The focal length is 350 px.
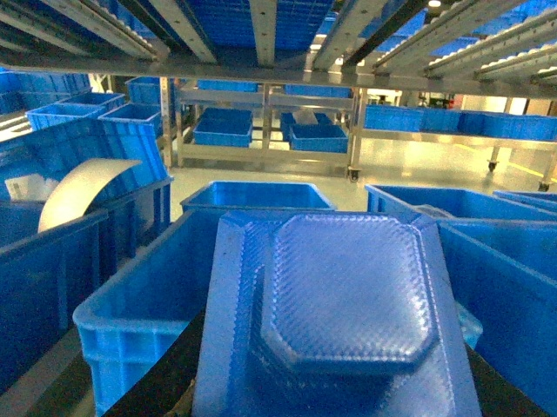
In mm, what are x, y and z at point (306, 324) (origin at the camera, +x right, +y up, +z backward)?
(4, -19, -61)

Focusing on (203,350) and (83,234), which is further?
(83,234)

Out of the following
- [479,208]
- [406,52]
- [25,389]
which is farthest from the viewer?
[479,208]

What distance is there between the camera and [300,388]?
60mm

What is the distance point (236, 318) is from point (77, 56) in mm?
986

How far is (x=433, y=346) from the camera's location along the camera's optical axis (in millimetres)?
61

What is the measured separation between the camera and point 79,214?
1.845 ft

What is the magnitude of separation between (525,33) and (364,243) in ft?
2.233

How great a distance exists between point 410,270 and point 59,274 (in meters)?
0.554

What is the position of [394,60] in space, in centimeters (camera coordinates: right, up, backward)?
(24.1, 35.3, -78.3)

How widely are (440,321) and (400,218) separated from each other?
21mm

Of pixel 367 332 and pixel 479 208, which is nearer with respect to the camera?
pixel 367 332

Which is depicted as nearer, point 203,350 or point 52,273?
point 203,350

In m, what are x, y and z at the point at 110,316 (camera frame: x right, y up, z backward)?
(-0.145, -0.082, -0.290)

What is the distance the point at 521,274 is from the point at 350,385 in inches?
17.93

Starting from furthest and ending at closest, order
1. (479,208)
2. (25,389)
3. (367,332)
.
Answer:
(479,208) → (25,389) → (367,332)

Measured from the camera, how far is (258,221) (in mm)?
69

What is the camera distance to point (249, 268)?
6.6 cm

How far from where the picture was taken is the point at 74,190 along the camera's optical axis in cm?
59.1

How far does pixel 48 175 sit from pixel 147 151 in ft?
0.932

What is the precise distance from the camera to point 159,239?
462 millimetres

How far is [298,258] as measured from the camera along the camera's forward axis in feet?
0.213

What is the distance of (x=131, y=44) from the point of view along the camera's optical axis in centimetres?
73.3
